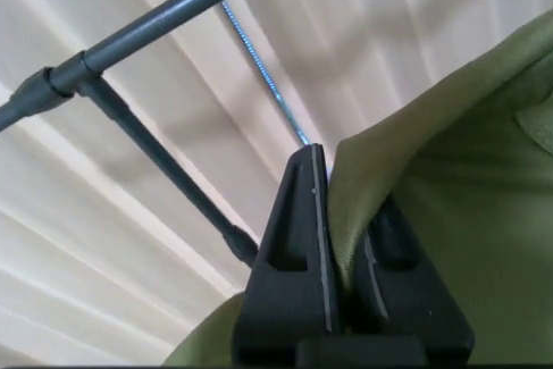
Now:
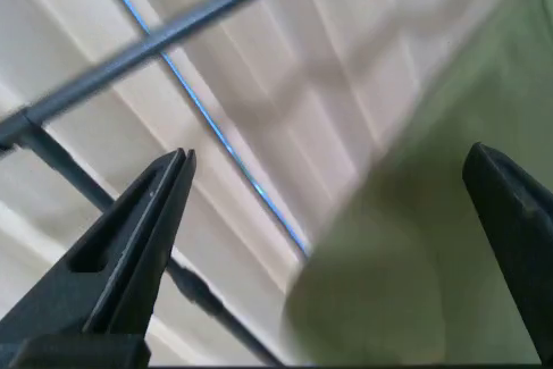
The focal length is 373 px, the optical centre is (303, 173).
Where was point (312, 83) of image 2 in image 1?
[378, 36]
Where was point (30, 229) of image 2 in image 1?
[92, 172]
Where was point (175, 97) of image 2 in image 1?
[232, 46]
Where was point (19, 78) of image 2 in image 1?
[81, 23]
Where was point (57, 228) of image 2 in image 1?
[119, 173]
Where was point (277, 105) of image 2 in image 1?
[337, 58]
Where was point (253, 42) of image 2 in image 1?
out of view
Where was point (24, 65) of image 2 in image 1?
[85, 9]
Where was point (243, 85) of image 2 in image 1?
[303, 36]
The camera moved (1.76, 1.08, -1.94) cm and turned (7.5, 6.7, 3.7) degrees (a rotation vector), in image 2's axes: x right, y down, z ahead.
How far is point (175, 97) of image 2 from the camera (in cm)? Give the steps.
Same point in image 1: (232, 46)
Lens distortion: small
With the camera's turn undone = (232, 46) rotated by (-7.5, -6.7, -3.7) degrees = (182, 102)
Shift in x = 182 − 175 = 7 px, too small to triangulate
Depth ≈ 53.4 cm
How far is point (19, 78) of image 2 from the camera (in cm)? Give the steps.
Same point in image 1: (81, 23)
Lens distortion: small
With the camera's turn undone = (81, 23) rotated by (-7.5, -6.7, -3.7) degrees = (20, 84)
Shift in y = 84 − 78 = 6 px, too small to triangulate
Depth ≈ 47.9 cm
